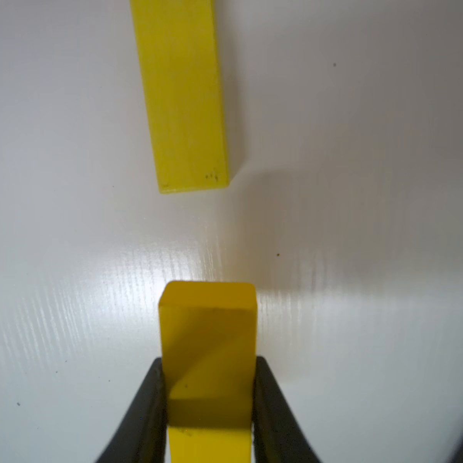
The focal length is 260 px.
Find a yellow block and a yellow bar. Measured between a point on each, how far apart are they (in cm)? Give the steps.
Yellow block: pixel (173, 24), depth ≈ 8.9 cm
Yellow bar: pixel (206, 312), depth ≈ 7.8 cm
Gap in the image plane ≈ 9.0 cm
Depth gap = 8.9 - 7.8 = 1.1 cm
Total distance = √(gap in the image plane² + depth gap²) = √(9.0² + 1.1²) = 9.1 cm
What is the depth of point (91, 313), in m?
0.143
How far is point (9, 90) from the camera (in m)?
0.117
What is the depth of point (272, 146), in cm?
11.3
